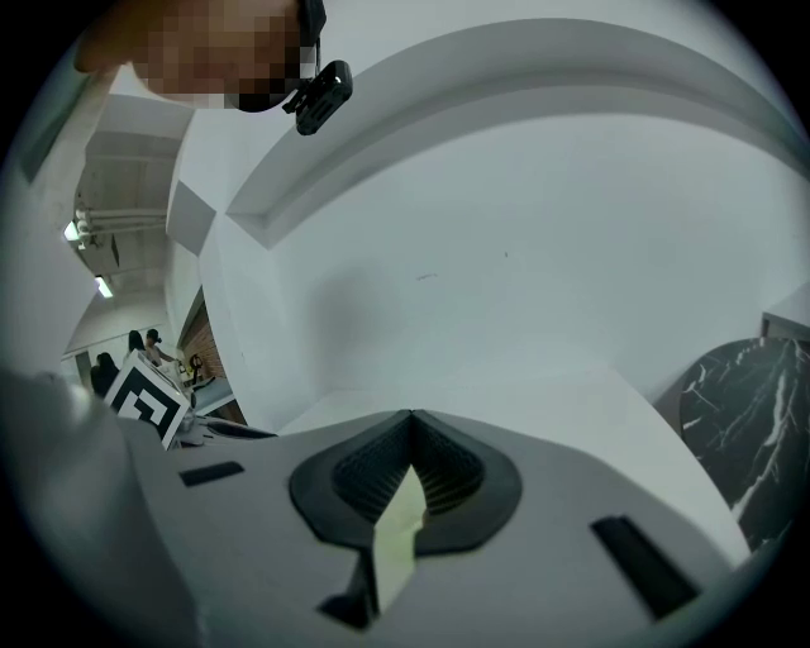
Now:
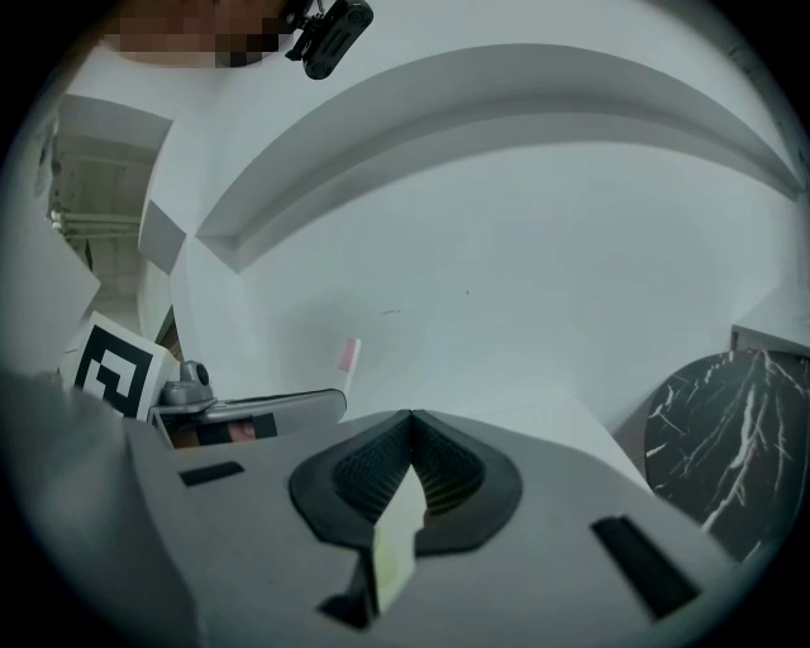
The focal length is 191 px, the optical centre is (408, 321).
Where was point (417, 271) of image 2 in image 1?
[452, 236]
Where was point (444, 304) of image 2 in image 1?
[481, 269]
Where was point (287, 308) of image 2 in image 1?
[318, 280]
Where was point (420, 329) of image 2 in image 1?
[456, 295]
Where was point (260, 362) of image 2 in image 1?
[289, 337]
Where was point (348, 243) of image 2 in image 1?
[381, 212]
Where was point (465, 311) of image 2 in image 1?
[501, 276]
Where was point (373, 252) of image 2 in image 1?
[408, 219]
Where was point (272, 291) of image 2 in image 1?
[303, 265]
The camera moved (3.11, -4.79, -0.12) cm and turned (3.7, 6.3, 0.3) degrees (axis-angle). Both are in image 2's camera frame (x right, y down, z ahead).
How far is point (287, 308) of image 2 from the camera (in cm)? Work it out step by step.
Same point in image 1: (318, 280)
Lens distortion: too large to triangulate
Depth by eye ≈ 51.8 cm
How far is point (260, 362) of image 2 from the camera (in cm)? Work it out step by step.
Same point in image 1: (289, 337)
Lens distortion: too large to triangulate
Depth by eye ≈ 61.2 cm
